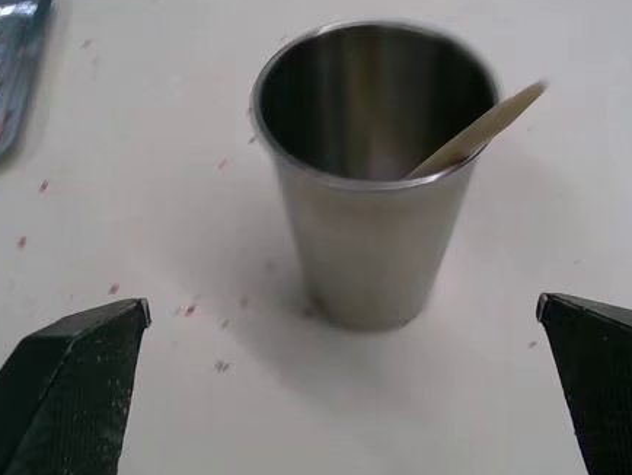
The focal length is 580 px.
From where the picture was taken, pixel (x=230, y=364) is about 21.6 cm away.
For pixel (x=21, y=117) versus pixel (x=345, y=341), the deeper object is pixel (x=21, y=117).
Pixel (x=607, y=468) sits 7.8 cm from the camera.
From pixel (x=230, y=364) to pixel (x=192, y=242) it is 6.1 cm.
Pixel (x=192, y=242) has a depth from the camera of 24.9 cm.
The 3D distance between pixel (x=21, y=117) and pixel (x=345, y=341) comes to 20.1 cm.
Measured from the camera, pixel (x=32, y=369) is 6.8 cm away.
Measured from the camera, pixel (x=600, y=402) is 8.2 cm away.
